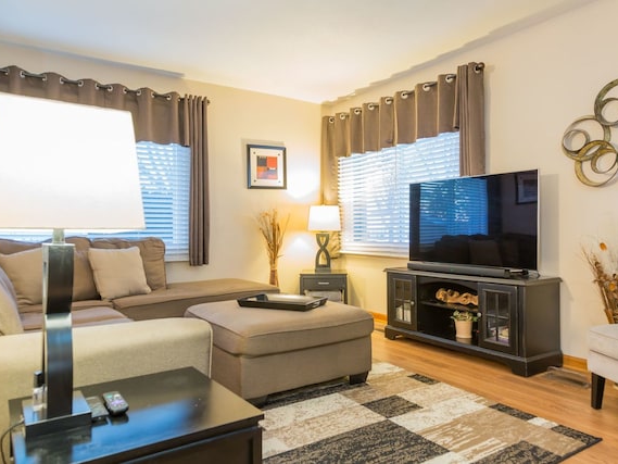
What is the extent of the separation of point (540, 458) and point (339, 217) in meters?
3.41

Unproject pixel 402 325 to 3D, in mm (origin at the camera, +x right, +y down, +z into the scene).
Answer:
(818, 817, 4000)

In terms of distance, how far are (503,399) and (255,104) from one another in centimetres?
373

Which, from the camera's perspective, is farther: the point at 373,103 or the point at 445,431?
the point at 373,103

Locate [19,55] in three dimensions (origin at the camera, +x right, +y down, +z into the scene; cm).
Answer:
(-237, -144, 383)

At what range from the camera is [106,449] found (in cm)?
101

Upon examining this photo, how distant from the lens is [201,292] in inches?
148

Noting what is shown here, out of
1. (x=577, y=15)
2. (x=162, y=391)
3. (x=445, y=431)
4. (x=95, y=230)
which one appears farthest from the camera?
(x=577, y=15)

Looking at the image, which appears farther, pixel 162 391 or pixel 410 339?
pixel 410 339

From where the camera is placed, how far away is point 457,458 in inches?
76.4

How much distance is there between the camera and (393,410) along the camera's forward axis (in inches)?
97.0

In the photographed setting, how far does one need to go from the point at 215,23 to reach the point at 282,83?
1.43 m

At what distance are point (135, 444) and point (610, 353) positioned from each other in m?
2.32

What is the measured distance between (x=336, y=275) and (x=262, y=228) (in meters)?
0.95

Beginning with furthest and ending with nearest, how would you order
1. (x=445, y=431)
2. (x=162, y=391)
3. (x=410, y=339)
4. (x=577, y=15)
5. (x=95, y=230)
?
1. (x=410, y=339)
2. (x=577, y=15)
3. (x=445, y=431)
4. (x=162, y=391)
5. (x=95, y=230)

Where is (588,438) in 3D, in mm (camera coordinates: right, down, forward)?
(1291, 954, 2093)

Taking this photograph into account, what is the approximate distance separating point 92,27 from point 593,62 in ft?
11.9

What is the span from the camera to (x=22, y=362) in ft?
4.58

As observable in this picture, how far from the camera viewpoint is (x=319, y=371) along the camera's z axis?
2.69 metres

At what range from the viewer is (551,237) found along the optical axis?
330 centimetres

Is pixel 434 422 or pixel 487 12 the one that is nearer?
pixel 434 422

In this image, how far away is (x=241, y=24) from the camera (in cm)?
347

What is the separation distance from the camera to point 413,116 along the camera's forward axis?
4324 millimetres
